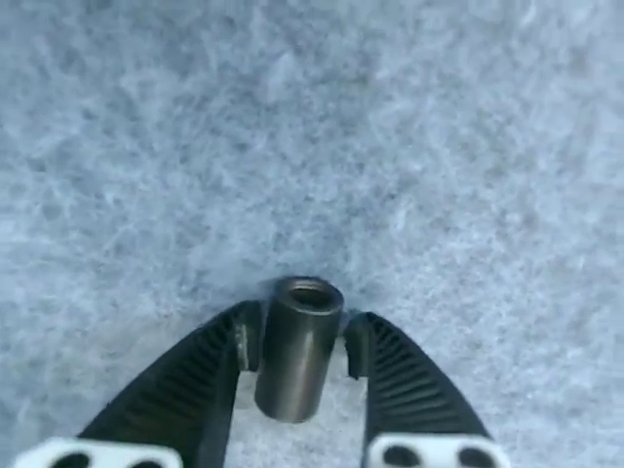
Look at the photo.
Need depth of the spot at pixel (70, 362) from the camera. Roughly is fine. -> Approx. 5 inches.
Need depth of the dark metal sleeve seen at (295, 346) from the camera. Roughly is fine. -> Approx. 4 inches.
Need depth of the spot at pixel (59, 22) from the camera. Roughly is fine. -> Approx. 3 inches.
Need depth of the spot at pixel (131, 255) from the camera. Roughly is fine. -> Approx. 4 inches.
